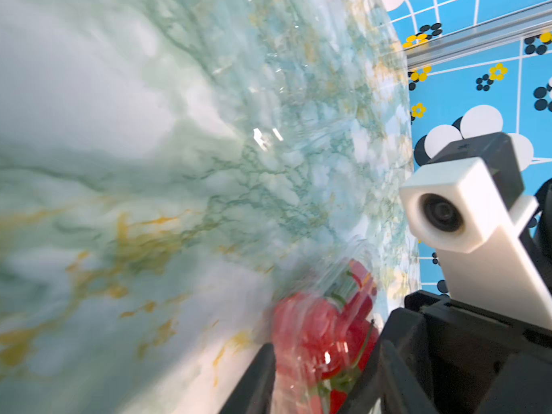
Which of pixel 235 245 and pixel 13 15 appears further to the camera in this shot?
pixel 235 245

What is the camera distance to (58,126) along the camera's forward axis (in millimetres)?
83

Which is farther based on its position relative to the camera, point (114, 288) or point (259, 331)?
point (259, 331)

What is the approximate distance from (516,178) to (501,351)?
70 mm

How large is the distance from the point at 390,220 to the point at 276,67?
0.873ft

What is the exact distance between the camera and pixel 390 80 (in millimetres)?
395

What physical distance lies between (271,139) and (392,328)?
0.387 feet

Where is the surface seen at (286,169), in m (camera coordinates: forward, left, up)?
(0.164, -0.008, 0.022)

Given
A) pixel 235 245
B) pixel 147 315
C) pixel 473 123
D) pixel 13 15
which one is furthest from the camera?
pixel 473 123

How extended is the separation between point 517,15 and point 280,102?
1.989 ft

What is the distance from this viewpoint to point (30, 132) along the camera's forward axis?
80 millimetres

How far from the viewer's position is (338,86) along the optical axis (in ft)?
0.763

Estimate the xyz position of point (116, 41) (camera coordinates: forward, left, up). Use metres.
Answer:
(0.095, 0.049, 0.049)

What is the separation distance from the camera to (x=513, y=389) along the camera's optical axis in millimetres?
85

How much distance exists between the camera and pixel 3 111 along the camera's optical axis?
0.251 feet

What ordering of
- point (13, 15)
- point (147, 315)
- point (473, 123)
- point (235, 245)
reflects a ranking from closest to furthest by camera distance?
point (13, 15)
point (147, 315)
point (235, 245)
point (473, 123)

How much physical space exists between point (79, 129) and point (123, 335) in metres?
0.058

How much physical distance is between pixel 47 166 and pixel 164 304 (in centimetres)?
5.1

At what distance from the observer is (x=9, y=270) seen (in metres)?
0.075

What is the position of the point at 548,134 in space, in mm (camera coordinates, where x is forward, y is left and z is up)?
(441, -533, 133)

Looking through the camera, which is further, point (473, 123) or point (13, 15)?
point (473, 123)

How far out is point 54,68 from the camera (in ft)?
0.274

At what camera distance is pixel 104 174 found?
0.091 meters
